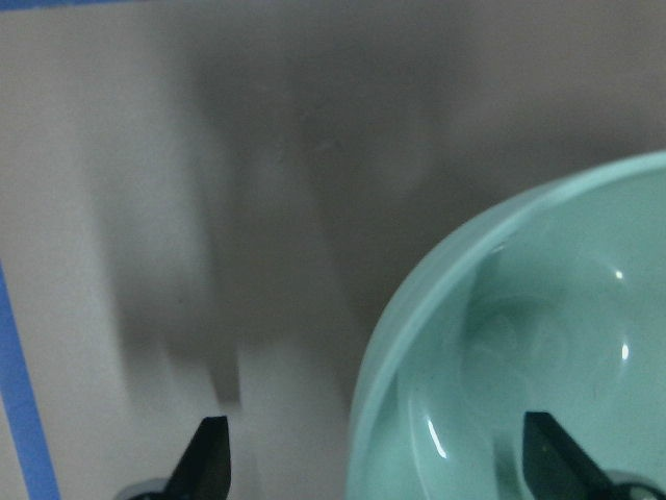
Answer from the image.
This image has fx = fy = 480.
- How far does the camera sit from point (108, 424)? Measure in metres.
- 0.163 metres from the camera.
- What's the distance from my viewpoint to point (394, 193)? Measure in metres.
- Approximately 0.162 metres.
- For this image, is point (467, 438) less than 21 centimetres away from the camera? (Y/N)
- Y
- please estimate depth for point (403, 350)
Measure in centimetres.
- Looks like 10.1 centimetres.
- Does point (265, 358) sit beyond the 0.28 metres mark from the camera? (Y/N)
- N
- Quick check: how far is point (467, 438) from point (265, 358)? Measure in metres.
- They're about 0.075 metres apart.
